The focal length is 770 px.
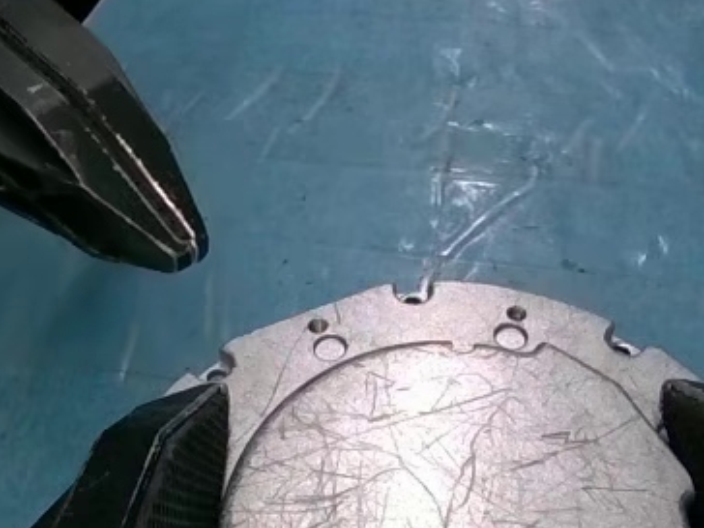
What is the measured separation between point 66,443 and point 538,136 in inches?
5.88

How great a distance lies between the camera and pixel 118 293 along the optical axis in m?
0.181

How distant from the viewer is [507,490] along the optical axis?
0.271ft

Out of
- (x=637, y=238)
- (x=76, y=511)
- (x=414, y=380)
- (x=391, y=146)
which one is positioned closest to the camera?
(x=76, y=511)

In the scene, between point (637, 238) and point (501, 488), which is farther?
point (637, 238)

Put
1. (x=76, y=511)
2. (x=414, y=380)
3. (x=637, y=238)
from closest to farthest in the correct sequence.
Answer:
(x=76, y=511) < (x=414, y=380) < (x=637, y=238)

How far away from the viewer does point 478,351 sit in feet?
0.327

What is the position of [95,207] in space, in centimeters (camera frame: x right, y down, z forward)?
(-3.9, -0.8, 11.7)

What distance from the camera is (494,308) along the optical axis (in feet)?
0.351

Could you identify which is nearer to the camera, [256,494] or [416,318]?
[256,494]

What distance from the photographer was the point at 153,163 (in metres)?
0.123

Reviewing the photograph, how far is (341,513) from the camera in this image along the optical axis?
81 millimetres

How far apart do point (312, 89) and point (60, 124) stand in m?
0.128

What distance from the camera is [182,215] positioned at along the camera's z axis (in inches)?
4.70

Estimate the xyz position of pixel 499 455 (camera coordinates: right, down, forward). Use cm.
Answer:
(1.7, 2.2, 8.6)

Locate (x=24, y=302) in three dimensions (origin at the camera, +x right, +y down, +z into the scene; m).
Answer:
(-0.077, 0.009, 0.180)

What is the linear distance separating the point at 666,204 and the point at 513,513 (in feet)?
0.464

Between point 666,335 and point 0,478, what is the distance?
0.143 m

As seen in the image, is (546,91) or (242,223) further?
(546,91)

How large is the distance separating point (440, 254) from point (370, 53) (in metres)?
0.095

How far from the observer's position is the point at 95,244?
12.5cm

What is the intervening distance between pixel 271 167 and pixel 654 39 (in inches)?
5.46

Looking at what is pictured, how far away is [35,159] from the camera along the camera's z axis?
11.9 cm
